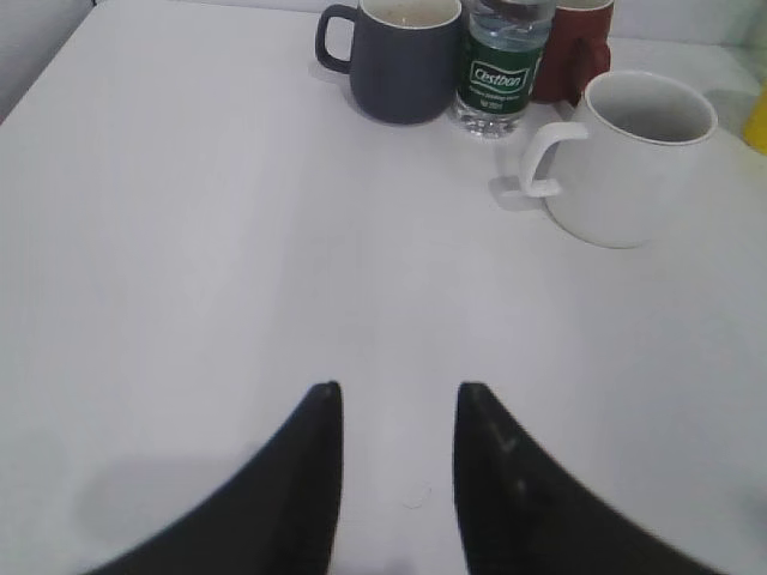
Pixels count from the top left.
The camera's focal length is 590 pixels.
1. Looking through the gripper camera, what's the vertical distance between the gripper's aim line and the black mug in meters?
0.056 metres up.
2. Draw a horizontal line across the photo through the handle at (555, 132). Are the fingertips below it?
Yes.
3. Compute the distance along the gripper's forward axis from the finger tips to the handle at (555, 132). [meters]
~0.279 metres.
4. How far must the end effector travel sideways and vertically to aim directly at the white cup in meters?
0.176 metres to the right and 0.020 metres up.
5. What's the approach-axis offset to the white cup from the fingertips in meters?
~0.325 metres.
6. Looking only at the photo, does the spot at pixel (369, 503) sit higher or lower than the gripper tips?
Lower.
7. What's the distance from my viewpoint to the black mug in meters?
~0.441 metres.
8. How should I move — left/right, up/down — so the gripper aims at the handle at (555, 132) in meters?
0.103 metres to the right and 0.022 metres up.
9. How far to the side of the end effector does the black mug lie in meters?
0.007 metres to the right.
